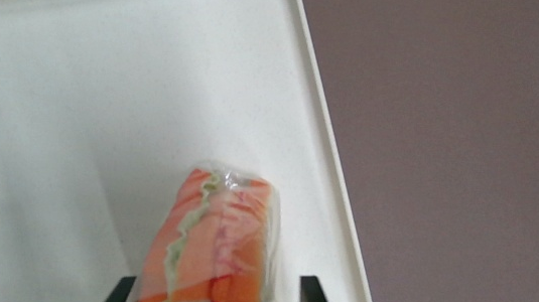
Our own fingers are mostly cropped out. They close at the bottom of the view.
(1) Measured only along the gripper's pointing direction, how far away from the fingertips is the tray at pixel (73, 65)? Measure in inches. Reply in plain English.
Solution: The along-axis distance from the fingertips to the tray at pixel (73, 65) works out to 2.9 in.
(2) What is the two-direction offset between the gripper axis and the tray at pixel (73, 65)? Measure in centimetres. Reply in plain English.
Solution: To line the gripper up with the tray at pixel (73, 65) in its own frame, it should move 8.8 cm left and 9.5 cm up.
